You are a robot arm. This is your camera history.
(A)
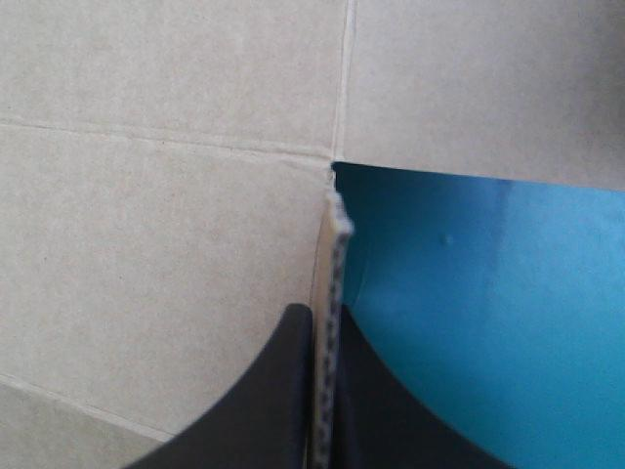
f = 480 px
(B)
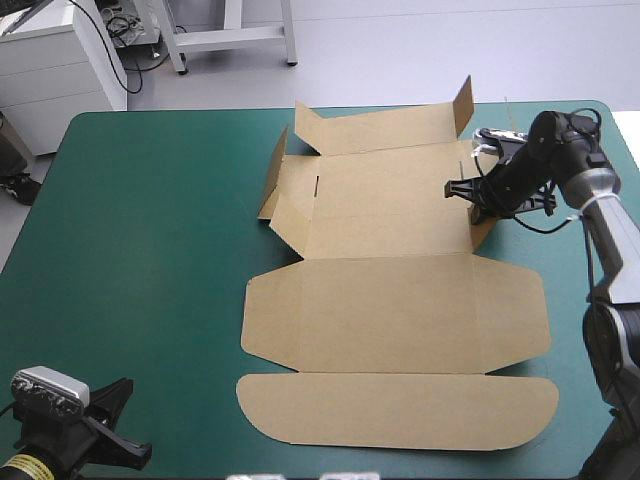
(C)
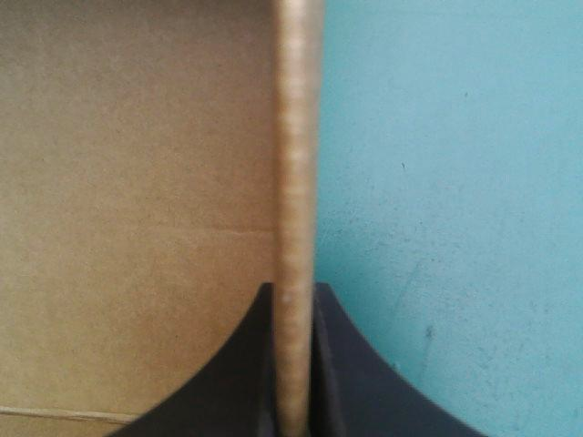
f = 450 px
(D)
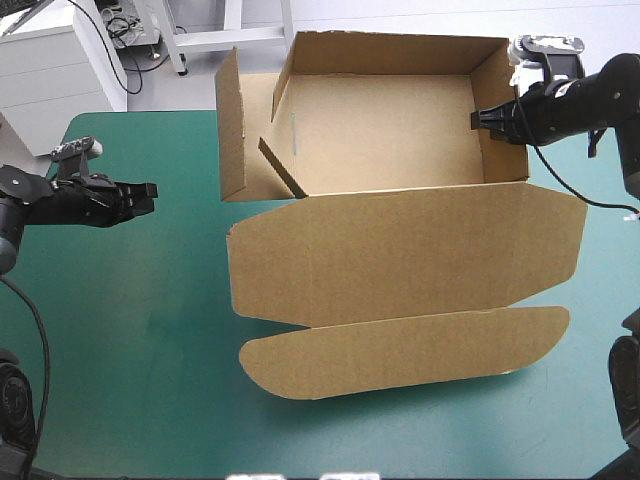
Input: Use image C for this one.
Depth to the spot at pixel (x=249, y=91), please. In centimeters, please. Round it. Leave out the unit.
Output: 16
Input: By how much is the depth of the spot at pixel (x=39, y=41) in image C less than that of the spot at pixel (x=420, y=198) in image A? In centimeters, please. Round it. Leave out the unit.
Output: 4
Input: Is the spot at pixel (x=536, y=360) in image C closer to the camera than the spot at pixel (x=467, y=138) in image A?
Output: no
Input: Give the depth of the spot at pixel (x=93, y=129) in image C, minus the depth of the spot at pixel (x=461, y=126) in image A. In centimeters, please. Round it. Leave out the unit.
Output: -3
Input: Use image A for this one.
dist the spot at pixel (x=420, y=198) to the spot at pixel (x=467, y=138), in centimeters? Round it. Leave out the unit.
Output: 3
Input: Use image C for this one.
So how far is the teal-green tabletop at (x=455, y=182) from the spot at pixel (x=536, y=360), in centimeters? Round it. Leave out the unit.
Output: 15
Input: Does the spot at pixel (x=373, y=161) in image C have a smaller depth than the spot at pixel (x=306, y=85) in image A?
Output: no
